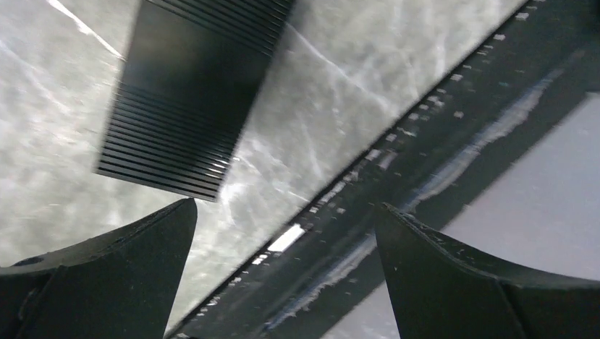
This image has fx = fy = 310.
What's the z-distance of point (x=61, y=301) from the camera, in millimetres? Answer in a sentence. The camera is separated from point (x=61, y=301) by 65 millimetres.
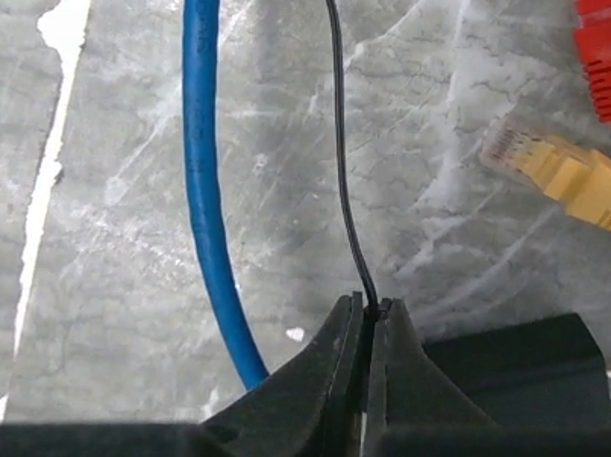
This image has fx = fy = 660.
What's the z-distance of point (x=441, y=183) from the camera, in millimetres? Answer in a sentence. The camera is separated from point (x=441, y=183) by 157 millimetres.
